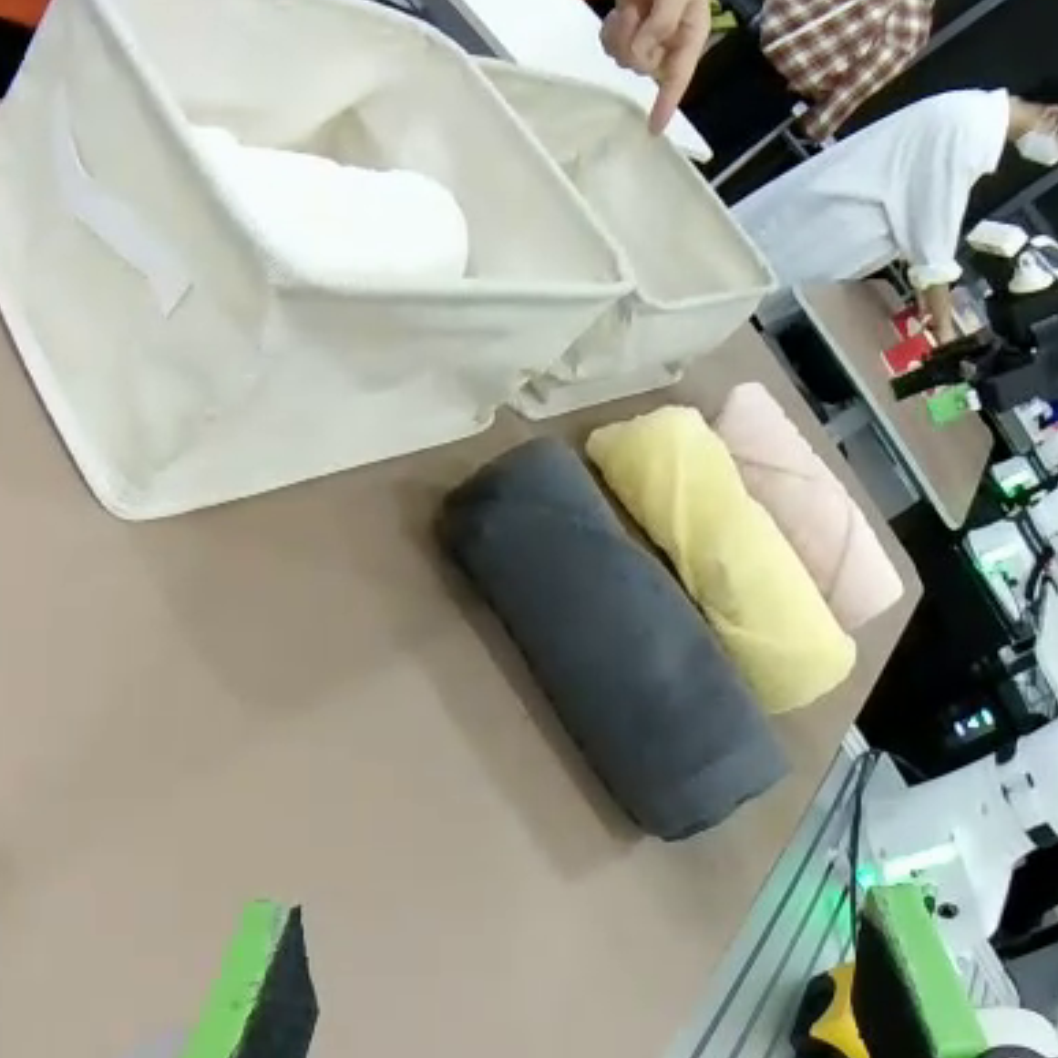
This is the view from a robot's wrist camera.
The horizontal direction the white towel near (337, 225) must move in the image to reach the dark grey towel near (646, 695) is right.
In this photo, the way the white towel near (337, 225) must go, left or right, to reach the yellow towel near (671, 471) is right.
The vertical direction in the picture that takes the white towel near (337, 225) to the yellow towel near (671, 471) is down.
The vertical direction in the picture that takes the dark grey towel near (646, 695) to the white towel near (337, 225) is up.
